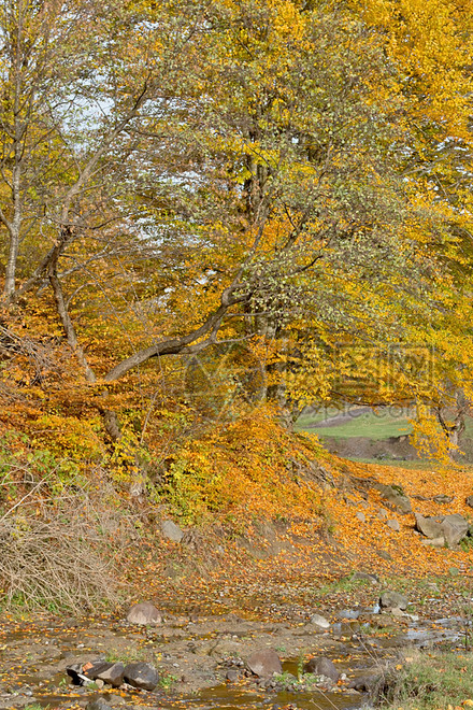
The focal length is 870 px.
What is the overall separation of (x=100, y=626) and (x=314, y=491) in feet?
22.9

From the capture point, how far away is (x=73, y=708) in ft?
25.6

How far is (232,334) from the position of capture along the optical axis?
1567 cm

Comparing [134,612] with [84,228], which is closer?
[134,612]

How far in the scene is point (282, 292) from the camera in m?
13.9

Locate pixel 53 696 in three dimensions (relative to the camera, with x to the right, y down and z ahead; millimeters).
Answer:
(-1688, 3165, 8097)

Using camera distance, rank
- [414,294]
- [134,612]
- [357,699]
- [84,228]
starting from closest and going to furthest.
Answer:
[357,699] < [134,612] < [84,228] < [414,294]

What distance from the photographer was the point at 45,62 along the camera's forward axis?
39.6 feet

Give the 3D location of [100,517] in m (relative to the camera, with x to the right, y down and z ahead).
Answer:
(-1.85, 2.24, 12.04)

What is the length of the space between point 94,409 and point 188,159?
13.6 feet

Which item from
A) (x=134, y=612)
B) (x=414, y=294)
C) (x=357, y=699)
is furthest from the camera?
(x=414, y=294)

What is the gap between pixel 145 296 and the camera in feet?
48.5

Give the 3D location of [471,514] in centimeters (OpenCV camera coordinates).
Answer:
(512, 348, 1842)

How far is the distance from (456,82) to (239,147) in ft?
16.6

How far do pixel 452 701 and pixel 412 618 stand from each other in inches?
214

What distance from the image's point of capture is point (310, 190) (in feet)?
43.8

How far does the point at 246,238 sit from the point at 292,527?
5.37 m

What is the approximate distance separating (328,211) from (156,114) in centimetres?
295

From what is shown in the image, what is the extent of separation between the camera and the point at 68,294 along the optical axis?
14.2 meters

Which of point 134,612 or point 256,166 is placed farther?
point 256,166

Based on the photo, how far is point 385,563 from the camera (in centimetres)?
1525

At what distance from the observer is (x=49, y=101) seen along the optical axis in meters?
12.4

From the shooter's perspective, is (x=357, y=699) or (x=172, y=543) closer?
(x=357, y=699)
